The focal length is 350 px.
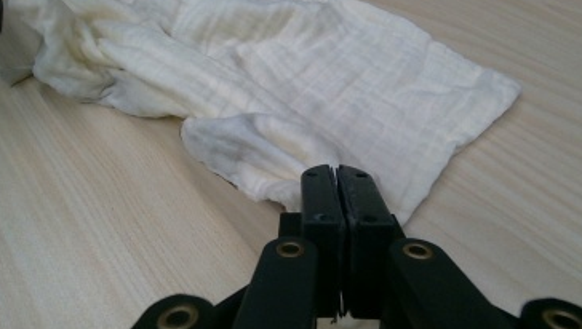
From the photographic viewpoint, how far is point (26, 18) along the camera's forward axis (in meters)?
0.189

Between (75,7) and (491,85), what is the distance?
0.231m

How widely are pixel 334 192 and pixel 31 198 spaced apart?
0.156 metres

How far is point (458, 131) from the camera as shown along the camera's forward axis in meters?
0.173

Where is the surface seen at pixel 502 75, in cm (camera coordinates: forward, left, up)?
(18.7, -11.6, 4.8)

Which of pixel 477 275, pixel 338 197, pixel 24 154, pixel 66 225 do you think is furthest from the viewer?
pixel 24 154

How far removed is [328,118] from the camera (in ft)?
0.601

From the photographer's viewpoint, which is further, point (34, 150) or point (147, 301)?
point (34, 150)

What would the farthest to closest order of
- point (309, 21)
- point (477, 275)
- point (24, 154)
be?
point (309, 21)
point (24, 154)
point (477, 275)

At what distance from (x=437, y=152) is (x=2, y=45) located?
0.919 feet

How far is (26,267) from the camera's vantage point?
5.89 inches

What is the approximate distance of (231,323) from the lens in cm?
6.1

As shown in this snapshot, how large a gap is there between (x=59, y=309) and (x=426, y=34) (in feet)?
0.772

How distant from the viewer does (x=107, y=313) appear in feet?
0.451

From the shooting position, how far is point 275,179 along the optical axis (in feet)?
0.503

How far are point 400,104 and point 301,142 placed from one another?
6.5cm

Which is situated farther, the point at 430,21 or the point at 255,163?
the point at 430,21

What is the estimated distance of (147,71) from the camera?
18.5 cm

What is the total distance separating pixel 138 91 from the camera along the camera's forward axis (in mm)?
189

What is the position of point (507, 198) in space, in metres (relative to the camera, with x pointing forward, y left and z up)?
(0.153, -0.098, -0.016)

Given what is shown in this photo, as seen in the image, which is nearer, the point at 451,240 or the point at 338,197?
the point at 338,197

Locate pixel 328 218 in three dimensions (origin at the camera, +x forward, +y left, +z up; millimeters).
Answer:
(79, -9, -12)

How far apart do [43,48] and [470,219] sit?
23.1 cm
